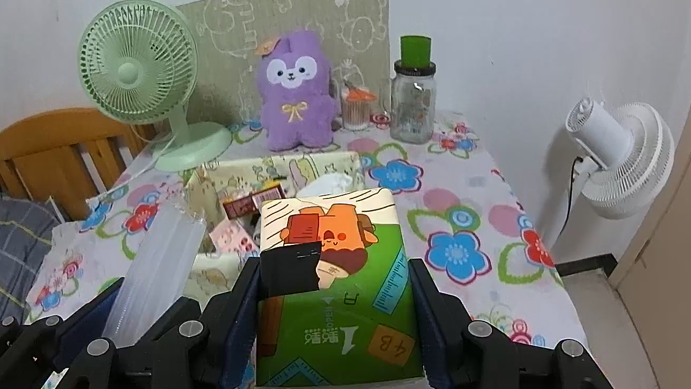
The breadth of the purple plush rabbit at pixel (298, 106) is about 125 mm.
Between the purple plush rabbit at pixel (298, 106) and the green fan at pixel (136, 56), the nearer to the camera turns out to be the green fan.
